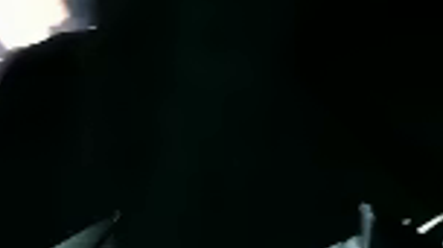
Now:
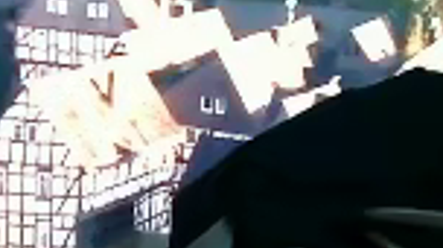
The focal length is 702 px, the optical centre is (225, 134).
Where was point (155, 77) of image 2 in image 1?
out of view
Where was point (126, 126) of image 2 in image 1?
out of view
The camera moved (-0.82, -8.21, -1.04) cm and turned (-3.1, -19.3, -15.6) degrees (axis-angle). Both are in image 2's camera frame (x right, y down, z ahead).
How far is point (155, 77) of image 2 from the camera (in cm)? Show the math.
In image 1: out of view, so can't triangulate
Depth ≈ 29.8 cm
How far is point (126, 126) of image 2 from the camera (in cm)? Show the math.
In image 1: out of view, so can't triangulate
Depth ≈ 30.0 cm
